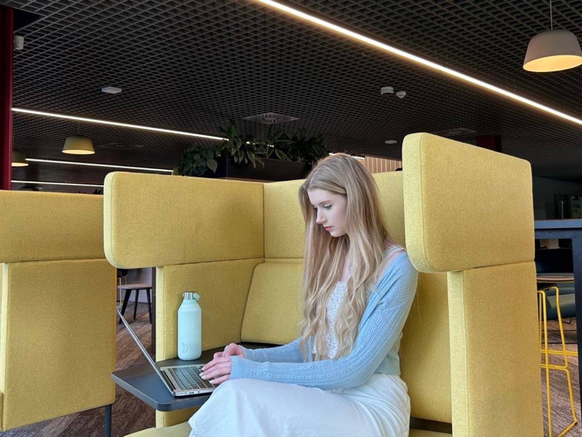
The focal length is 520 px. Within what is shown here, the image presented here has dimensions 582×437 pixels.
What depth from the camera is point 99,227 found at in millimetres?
2510

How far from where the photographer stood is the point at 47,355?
2.36m

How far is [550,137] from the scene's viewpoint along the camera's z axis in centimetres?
977

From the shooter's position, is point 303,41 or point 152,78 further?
point 152,78

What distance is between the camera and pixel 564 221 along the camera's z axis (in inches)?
72.7

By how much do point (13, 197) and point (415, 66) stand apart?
4.53 metres

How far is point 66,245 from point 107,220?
838 mm

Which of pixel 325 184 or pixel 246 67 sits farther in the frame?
pixel 246 67

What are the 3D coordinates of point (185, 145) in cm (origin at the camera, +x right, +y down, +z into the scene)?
(-204, -140, 1012)

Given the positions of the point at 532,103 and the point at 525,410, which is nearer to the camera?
the point at 525,410

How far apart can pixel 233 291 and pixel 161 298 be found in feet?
1.10

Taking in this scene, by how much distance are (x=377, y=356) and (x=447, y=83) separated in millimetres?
5540

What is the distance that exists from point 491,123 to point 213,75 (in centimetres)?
470

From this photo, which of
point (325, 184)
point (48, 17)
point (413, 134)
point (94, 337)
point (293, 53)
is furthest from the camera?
point (293, 53)

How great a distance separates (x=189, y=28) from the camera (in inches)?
181

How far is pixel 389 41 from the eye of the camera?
15.5 ft

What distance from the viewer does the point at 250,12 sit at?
171 inches

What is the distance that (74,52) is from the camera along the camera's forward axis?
5113mm

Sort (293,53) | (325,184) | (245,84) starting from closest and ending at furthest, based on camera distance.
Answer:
1. (325,184)
2. (293,53)
3. (245,84)

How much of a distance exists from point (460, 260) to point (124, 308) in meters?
5.58

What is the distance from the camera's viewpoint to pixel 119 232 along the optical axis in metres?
1.71

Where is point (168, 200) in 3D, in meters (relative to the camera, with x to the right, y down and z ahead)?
(-0.44, -0.06, 1.88)

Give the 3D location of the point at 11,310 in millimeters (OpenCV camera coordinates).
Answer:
(-1193, 394, 2234)
